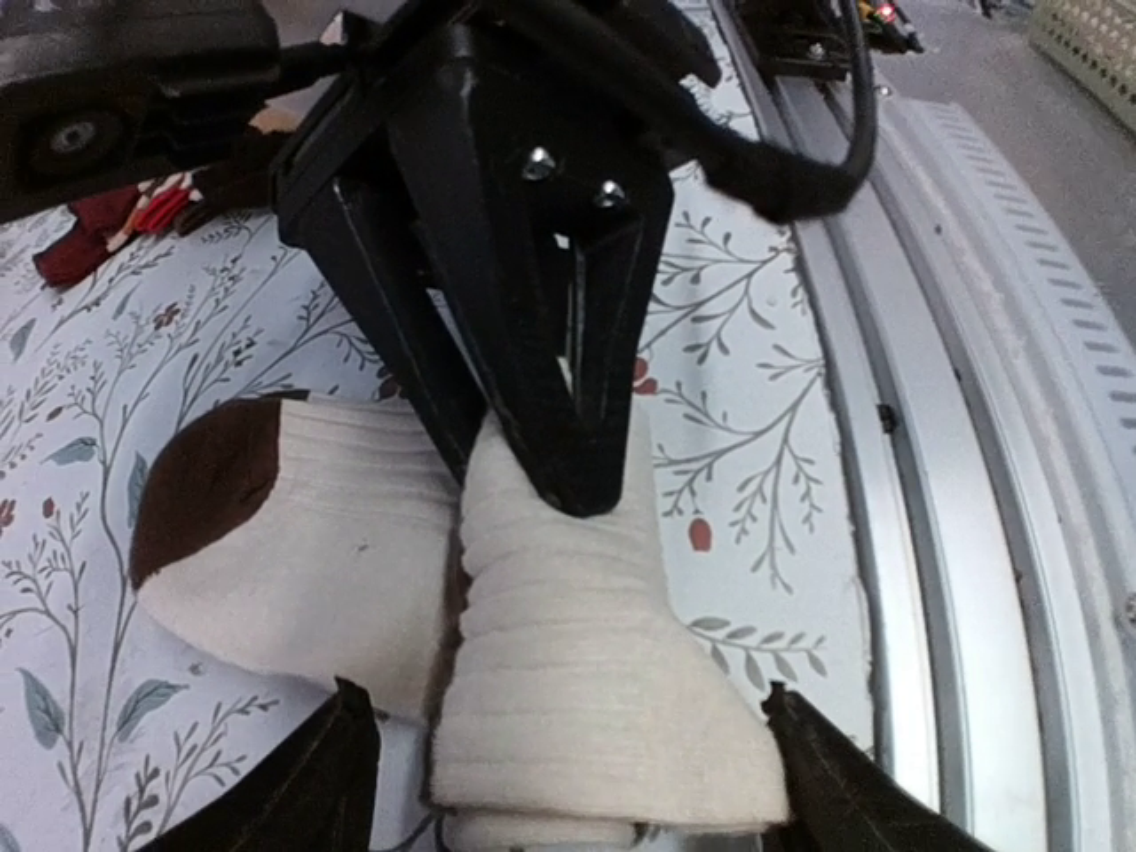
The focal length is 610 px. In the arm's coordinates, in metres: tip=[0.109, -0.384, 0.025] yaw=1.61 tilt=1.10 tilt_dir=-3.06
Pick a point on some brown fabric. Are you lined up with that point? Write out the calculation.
Brown fabric: pixel (215, 474)
Going straight down, the gripper lands at: (564, 723)
Error right in the image ≈ -0.089 m
Error up in the image ≈ 0.057 m
Image right, in the arm's axes = (cos(yaw), sin(yaw)) = (cos(1.61), sin(1.61)) = (-0.039, 0.999)
Image up, in the arm's axes = (-sin(yaw), cos(yaw)) = (-0.999, -0.039)
Move = error right × image right + error up × image up = -0.089 × (-0.039, 0.999) + 0.057 × (-0.999, -0.039) = (-0.053, -0.091) m
New position = tip + move = (0.109, -0.384) + (-0.053, -0.091) = (0.056, -0.475) m
Length of the move = √((-0.053)² + (-0.091)²) = 0.105 m
Lined up (within 0.02 m)? 0.105 ≥ 0.02, so no
